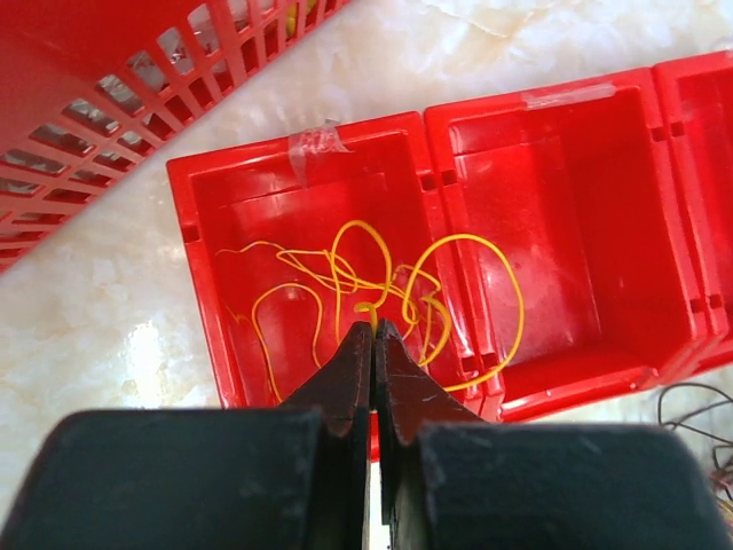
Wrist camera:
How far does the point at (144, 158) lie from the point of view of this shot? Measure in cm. Approx. 25.6 cm
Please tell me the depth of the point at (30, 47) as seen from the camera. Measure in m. Approx. 0.130 m
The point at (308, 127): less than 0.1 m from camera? No
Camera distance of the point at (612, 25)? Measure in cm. Approx. 30.2 cm
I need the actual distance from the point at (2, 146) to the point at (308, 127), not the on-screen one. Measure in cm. Approx. 16.1 cm
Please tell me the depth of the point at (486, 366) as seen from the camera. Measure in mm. Approx. 212 mm
